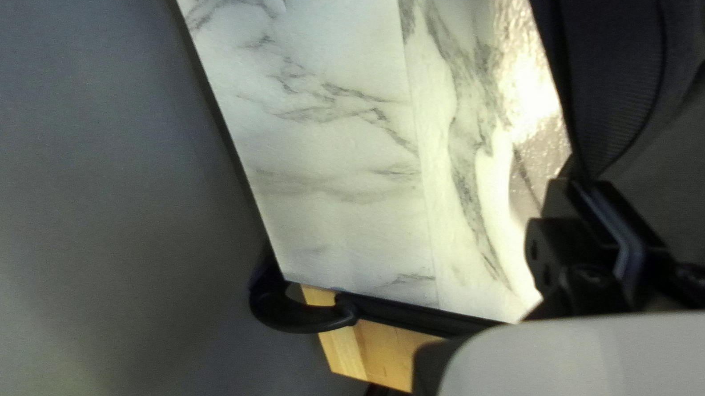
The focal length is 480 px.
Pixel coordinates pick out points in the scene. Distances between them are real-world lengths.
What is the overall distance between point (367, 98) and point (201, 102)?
146mm

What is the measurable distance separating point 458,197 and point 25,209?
0.869 ft

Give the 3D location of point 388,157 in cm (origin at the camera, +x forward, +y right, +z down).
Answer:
(33.4, 2.5, -2.8)

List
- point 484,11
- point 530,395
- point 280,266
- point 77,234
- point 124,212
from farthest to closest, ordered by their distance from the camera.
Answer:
point 280,266, point 124,212, point 77,234, point 484,11, point 530,395

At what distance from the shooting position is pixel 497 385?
2.61 inches

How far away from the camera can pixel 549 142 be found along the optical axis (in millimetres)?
277

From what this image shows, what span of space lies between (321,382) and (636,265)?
57.1 centimetres

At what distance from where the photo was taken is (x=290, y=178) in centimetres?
38.7

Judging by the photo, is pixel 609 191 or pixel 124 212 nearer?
pixel 609 191

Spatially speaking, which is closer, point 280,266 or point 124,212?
point 124,212

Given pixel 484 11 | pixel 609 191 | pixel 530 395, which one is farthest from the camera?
pixel 484 11

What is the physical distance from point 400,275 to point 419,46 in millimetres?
196

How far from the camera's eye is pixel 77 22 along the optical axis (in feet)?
0.993

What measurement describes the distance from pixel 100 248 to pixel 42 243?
0.039 meters

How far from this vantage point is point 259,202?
0.421 m

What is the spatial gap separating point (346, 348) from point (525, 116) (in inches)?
13.63

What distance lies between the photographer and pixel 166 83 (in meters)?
0.365

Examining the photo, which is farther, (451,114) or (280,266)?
(280,266)

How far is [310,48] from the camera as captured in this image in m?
0.309

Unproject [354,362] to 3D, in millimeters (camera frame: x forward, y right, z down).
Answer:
(535, 2, 186)

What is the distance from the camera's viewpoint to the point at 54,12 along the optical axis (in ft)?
0.953

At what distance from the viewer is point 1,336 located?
0.285 m

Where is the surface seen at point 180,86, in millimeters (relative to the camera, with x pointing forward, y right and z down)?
(372, -128, -83)
